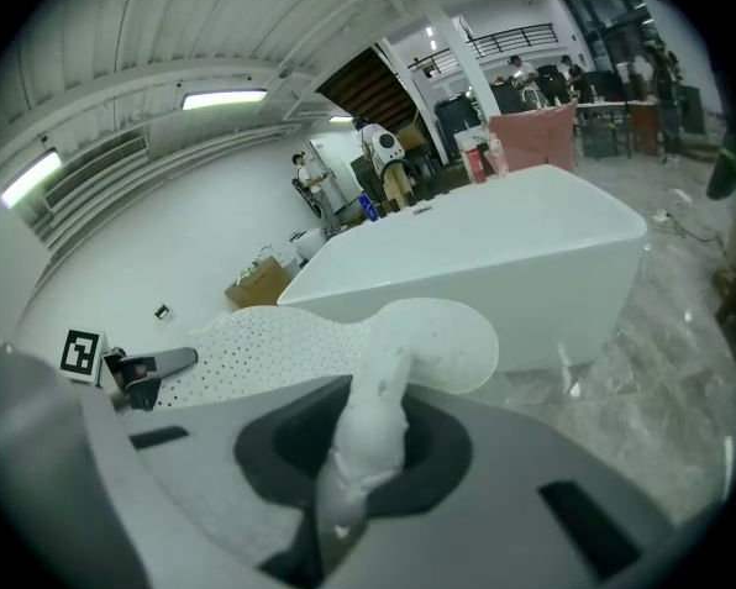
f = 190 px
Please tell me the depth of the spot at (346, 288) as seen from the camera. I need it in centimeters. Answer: About 64cm from the camera.
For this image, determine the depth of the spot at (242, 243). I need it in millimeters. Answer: 2495mm, roughly.
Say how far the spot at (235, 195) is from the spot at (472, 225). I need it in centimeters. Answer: Somewhere around 338cm.
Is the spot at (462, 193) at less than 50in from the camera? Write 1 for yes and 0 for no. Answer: 1
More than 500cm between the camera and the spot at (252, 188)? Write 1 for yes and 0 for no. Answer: 0
